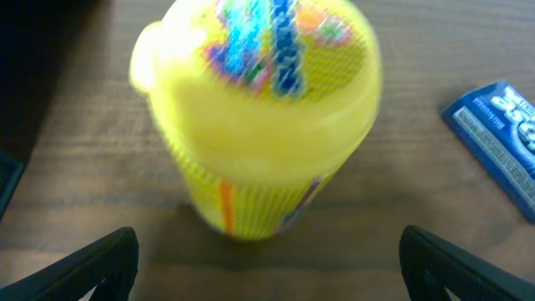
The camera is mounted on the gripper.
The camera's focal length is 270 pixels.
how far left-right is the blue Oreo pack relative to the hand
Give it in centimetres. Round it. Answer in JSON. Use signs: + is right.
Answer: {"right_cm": 12}
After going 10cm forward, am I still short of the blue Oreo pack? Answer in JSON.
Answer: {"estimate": false}
